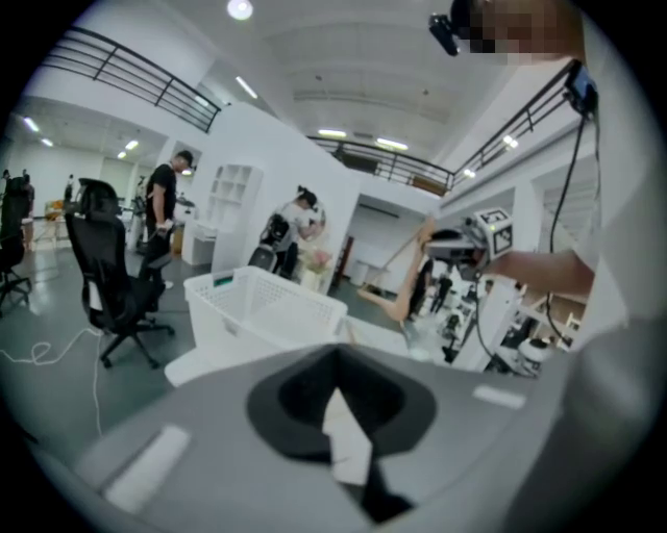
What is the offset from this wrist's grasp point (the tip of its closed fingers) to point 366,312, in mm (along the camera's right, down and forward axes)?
(584, 824, 2773)

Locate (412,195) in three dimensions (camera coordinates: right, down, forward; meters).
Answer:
(1.735, -1.622, 3.149)

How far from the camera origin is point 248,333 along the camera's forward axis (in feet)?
0.77

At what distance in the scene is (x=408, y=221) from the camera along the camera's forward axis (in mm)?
4248

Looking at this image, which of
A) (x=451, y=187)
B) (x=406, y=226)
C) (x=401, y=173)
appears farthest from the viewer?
(x=406, y=226)

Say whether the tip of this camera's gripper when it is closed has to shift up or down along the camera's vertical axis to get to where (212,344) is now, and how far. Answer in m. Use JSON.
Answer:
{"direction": "down", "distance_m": 0.121}

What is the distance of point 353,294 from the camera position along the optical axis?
12.057 ft

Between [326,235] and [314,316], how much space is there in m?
1.88

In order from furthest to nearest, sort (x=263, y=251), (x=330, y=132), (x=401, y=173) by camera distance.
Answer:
(x=330, y=132)
(x=401, y=173)
(x=263, y=251)

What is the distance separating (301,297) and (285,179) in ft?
7.94

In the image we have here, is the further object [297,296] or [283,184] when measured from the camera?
[283,184]

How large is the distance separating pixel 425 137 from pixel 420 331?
645.2 centimetres

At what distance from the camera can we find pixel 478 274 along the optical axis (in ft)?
0.93

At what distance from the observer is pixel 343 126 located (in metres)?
5.19

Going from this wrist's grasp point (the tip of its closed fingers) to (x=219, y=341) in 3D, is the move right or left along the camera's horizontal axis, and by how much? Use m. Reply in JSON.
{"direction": "left", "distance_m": 0.251}

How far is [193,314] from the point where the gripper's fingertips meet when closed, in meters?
0.37

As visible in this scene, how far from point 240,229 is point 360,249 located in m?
3.22

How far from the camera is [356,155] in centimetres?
355.2

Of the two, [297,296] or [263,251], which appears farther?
[263,251]

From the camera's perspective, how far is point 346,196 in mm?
2156

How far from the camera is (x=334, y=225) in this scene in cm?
222.4

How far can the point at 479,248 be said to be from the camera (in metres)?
0.24

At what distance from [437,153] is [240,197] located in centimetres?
639.3

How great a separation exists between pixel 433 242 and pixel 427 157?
7594 mm

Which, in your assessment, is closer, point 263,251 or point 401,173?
point 263,251

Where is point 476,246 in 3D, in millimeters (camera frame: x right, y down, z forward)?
(270, -40, 238)

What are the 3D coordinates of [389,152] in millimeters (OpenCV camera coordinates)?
(1328, -2820, 3239)
